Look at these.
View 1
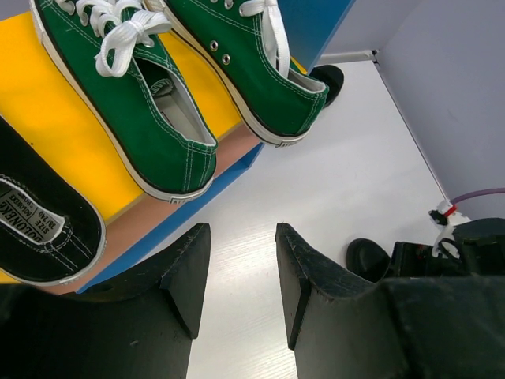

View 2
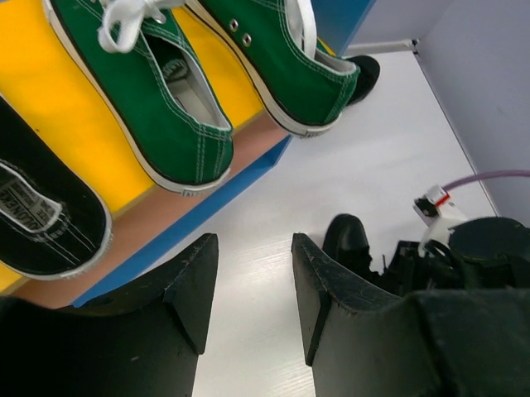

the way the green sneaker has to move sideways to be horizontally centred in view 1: right.
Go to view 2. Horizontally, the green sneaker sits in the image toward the left.
